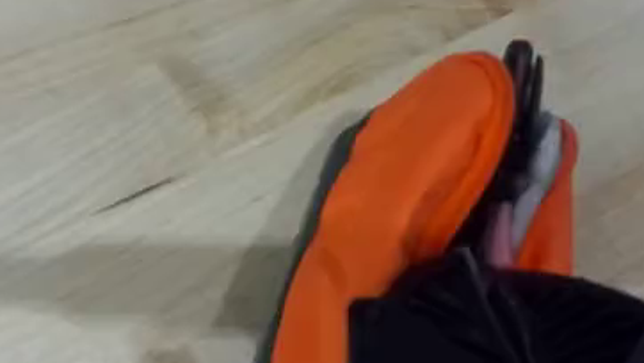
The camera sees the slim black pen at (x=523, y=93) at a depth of 20.8 cm.
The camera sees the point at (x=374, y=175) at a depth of 20.5 cm.
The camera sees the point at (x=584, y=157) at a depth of 30.2 cm.
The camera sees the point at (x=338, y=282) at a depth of 20.0 cm.
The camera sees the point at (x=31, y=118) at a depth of 24.8 cm.
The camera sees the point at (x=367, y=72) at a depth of 28.7 cm.
